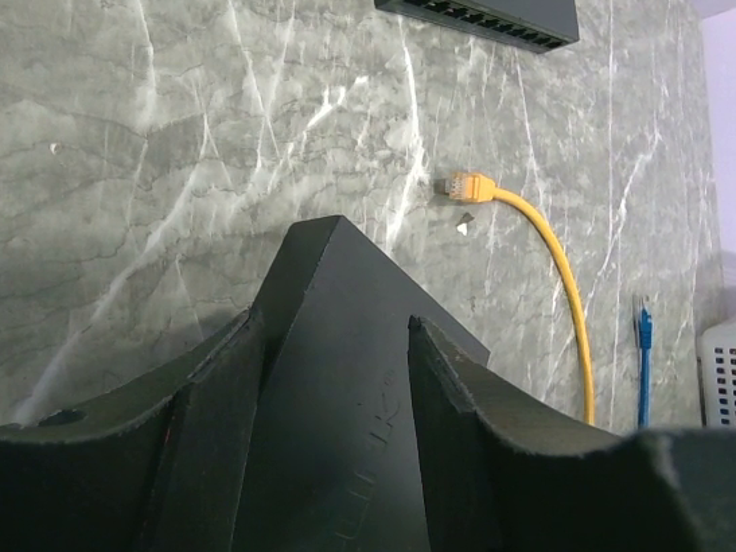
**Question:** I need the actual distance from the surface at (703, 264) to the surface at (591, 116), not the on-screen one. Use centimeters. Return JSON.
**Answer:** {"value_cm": 33.3}

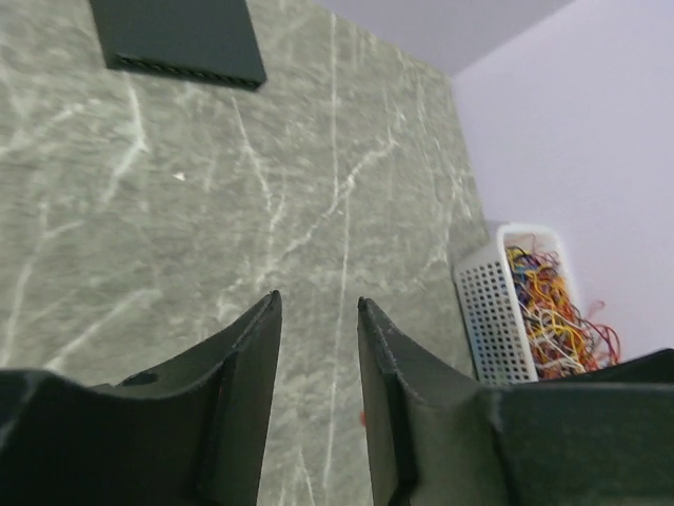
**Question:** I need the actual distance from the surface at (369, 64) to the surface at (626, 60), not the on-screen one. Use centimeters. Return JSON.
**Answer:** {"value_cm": 41.2}

